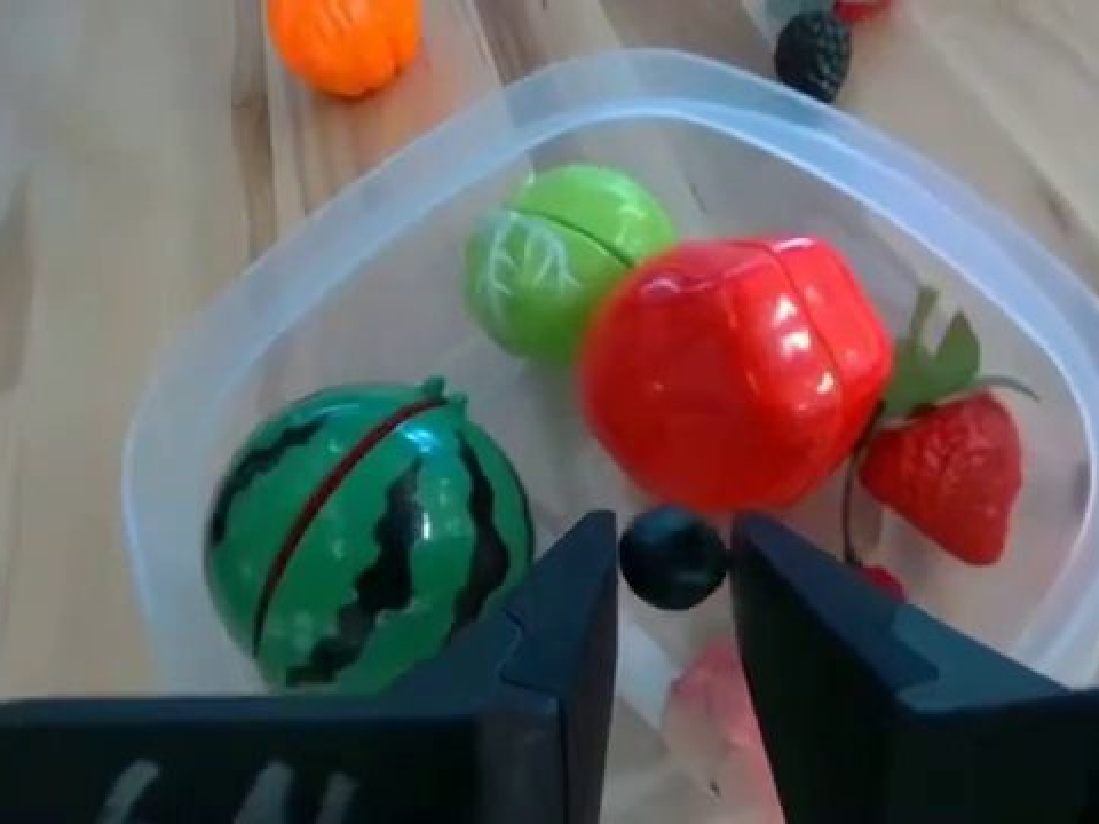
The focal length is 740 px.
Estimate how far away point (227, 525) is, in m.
0.124
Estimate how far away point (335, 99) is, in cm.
27.2
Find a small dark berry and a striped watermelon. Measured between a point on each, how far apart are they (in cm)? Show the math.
Small dark berry: at (671, 557), depth ≈ 9.9 cm
Striped watermelon: at (369, 539), depth ≈ 11.9 cm
Difference in the image plane ≈ 4.7 cm
Depth difference = 11.9 - 9.9 = 2.0 cm
Straight-line distance = sqrt(difference in the image plane^2 + depth difference^2) = sqrt(4.7^2 + 2.0^2) = 5.1 cm
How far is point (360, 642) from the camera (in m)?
0.119
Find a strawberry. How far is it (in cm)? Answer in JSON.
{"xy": [944, 470], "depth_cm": 14.5}
